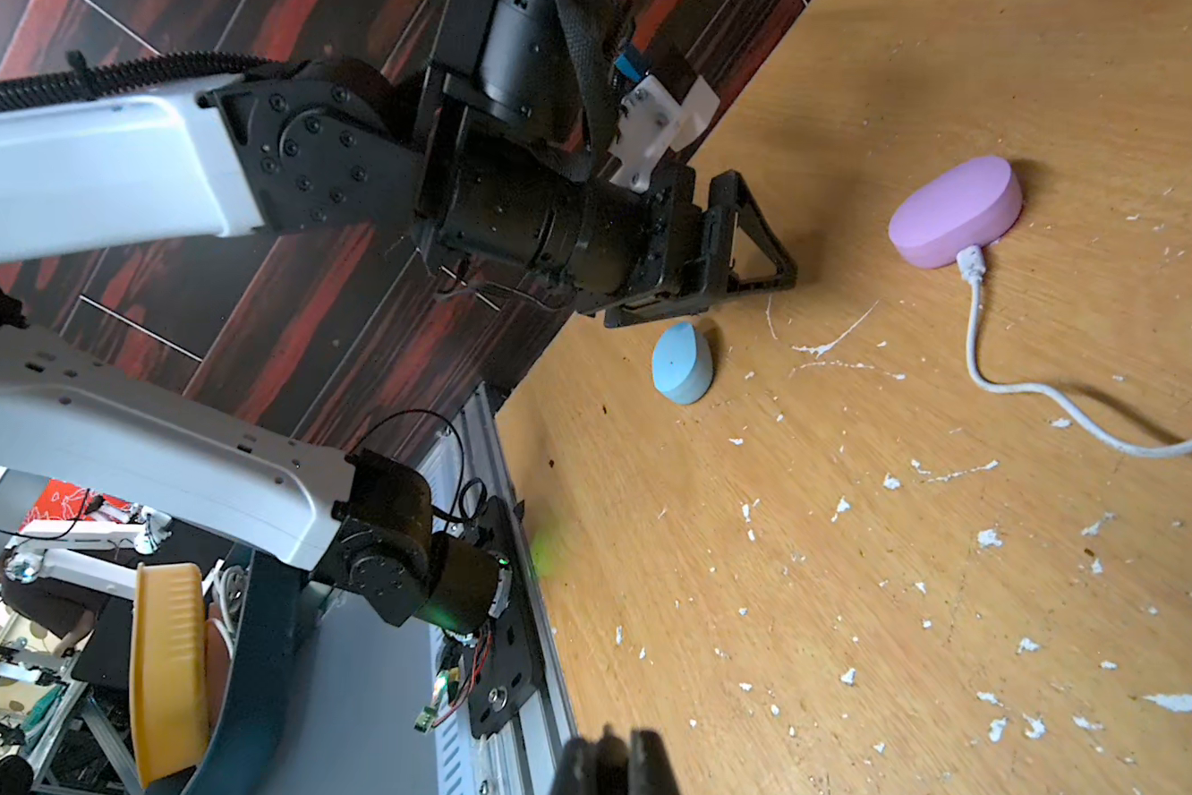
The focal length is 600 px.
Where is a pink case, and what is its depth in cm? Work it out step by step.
Position in the image: (961, 212)
Endpoints: (937, 178), (972, 243)
Size in the image = √((972 − 937)² + (243 − 178)²) = 74 px
Actual size ≈ 3.9 cm
Depth = focal length × actual size ÷ size in the image = 600 × 3.9 ÷ 74 = 31.6 cm
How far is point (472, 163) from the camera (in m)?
0.273
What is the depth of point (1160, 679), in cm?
19.0
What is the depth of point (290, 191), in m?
0.260
